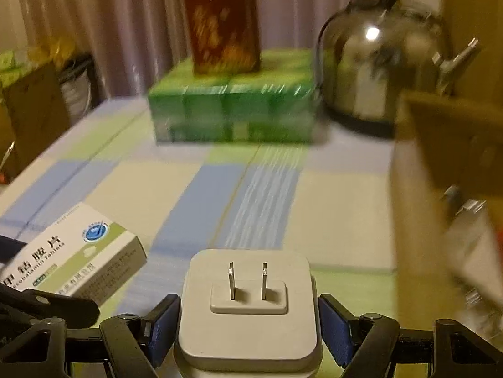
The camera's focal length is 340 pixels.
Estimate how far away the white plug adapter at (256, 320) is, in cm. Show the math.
Physical size ≈ 4.8 cm
Opposite edges: (180, 319), (318, 321)
Size in the image = √((318 - 180)² + (321 - 319)²) = 138 px
Distance = focal length · physical size / size in the image = 340 · 4.8 / 138 = 11.8 cm
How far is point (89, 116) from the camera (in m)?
0.70
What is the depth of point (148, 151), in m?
0.54
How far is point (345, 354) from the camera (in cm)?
9.5
